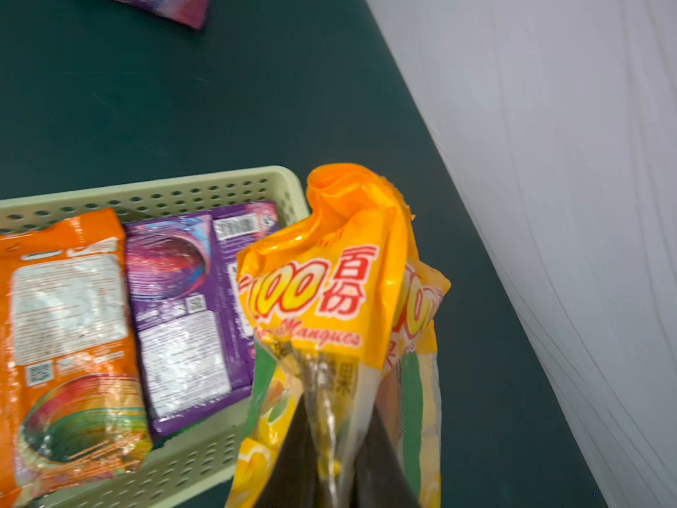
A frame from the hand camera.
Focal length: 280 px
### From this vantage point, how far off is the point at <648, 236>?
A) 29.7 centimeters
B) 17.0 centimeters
A

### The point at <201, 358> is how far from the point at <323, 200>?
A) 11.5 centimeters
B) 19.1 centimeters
B

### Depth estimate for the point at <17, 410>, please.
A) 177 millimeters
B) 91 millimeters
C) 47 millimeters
A

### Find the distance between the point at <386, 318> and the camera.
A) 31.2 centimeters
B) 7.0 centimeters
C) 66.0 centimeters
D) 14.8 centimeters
B

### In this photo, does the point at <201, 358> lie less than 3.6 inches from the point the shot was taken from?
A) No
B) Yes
A

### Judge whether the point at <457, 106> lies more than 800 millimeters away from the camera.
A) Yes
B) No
B

